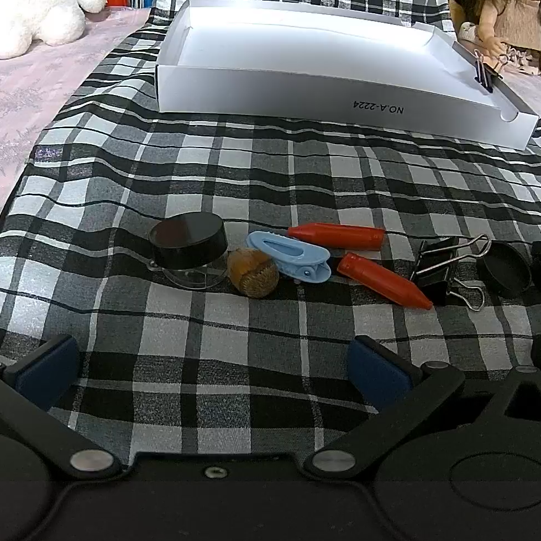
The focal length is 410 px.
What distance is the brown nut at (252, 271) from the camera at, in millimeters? About 166 mm
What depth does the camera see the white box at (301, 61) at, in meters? About 0.353 m
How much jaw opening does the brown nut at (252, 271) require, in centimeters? About 2.1 cm
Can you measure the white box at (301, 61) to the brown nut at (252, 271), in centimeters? About 26.7 cm
